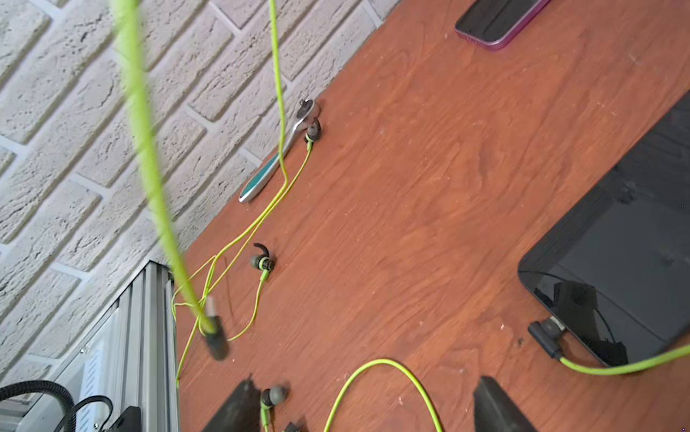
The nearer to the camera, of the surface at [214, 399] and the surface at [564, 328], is the surface at [564, 328].
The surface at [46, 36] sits 15.4 in from the camera.
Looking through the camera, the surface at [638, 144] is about 7.3 in away.
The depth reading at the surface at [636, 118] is 7.6 in.
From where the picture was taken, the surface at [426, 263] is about 9.7 in away.
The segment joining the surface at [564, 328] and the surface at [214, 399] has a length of 11.2 in.
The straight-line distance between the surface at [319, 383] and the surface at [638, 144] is 9.5 in.
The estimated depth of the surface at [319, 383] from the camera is 10.3 in.
